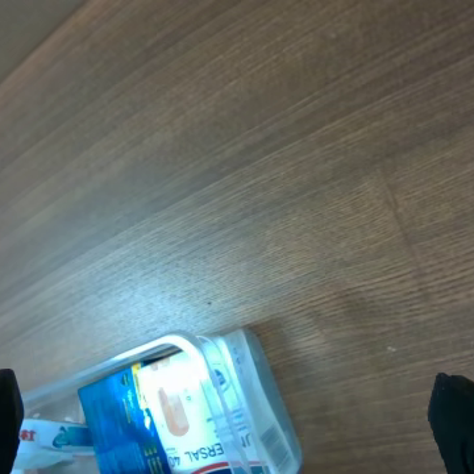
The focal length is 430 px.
Q: How far forward along the approach axis does the container located at <228, 369> sit relative to the gripper's fingertips? Answer in inches. Answer in a sentence.
A: Along the tool axis, the container located at <228, 369> sits beyond the tool tip by 6.0in.
